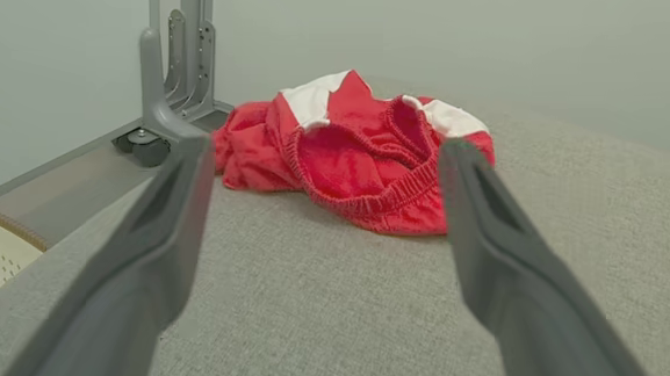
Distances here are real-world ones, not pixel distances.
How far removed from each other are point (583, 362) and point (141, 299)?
54 mm

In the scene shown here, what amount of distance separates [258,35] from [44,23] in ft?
1.267

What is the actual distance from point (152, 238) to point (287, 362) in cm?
22.7

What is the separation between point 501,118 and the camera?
21.15 inches

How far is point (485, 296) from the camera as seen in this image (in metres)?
0.086

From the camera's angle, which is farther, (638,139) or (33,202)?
(33,202)

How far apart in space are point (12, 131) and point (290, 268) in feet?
2.101

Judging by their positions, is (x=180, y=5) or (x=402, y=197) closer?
(x=402, y=197)

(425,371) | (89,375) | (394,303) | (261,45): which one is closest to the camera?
(89,375)

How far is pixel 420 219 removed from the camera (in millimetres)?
364

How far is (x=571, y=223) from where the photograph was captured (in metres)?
0.398

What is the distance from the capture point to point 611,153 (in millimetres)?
503

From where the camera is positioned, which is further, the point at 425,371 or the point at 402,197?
the point at 402,197

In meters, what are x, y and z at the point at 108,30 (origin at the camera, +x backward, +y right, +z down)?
(-0.882, -0.366, -0.254)

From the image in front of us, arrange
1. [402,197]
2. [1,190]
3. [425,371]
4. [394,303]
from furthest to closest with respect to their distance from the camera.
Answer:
[1,190] → [402,197] → [394,303] → [425,371]

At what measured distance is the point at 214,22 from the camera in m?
1.069

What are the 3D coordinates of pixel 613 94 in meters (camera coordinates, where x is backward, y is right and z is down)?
(-0.816, 0.398, -0.134)

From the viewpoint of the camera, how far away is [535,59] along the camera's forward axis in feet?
2.756

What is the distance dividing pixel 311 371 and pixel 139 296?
0.228 meters

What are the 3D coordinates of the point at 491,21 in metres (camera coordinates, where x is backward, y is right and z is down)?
(-0.843, 0.236, -0.251)

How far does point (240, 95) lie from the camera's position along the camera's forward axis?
1114 millimetres

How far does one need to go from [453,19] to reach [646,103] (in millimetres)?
297

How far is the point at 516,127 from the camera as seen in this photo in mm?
526
